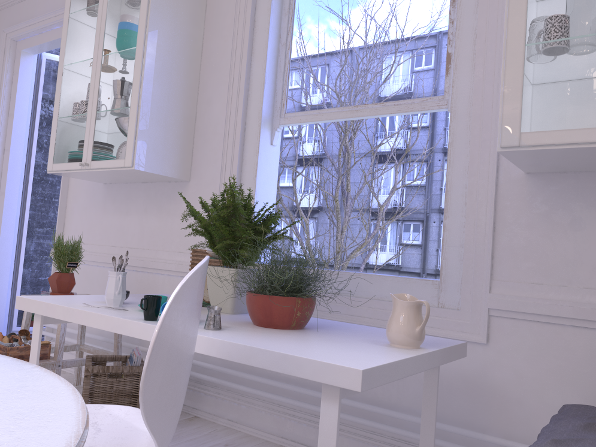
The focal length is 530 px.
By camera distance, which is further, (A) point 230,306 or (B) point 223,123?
(B) point 223,123

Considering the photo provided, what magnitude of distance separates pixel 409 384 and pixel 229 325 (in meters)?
0.87

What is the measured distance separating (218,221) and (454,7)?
142 centimetres

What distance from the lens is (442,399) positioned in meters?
2.08

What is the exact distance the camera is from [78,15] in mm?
3138

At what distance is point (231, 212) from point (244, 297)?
330mm

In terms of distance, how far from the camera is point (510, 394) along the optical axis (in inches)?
76.4

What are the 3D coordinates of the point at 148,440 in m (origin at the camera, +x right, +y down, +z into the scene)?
(-0.33, 0.48, 1.16)

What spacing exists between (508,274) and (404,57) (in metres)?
1.12

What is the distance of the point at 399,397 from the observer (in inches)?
85.9

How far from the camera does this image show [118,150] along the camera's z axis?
2.79 meters

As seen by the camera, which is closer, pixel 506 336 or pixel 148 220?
pixel 506 336

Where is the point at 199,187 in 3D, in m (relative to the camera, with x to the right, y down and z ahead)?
(-0.55, -0.20, 2.98)

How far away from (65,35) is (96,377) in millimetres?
2041

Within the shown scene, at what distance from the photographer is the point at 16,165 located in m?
4.42

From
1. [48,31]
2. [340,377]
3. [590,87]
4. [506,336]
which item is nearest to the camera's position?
[340,377]

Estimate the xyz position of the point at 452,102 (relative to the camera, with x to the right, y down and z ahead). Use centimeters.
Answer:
(64, -50, 221)

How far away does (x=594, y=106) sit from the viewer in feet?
4.98

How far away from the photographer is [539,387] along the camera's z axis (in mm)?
1885

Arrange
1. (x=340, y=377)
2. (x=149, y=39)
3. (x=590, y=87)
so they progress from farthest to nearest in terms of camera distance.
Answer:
1. (x=149, y=39)
2. (x=590, y=87)
3. (x=340, y=377)

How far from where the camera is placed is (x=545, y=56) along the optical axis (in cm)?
161

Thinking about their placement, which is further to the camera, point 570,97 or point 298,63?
point 298,63

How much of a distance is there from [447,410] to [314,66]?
177cm
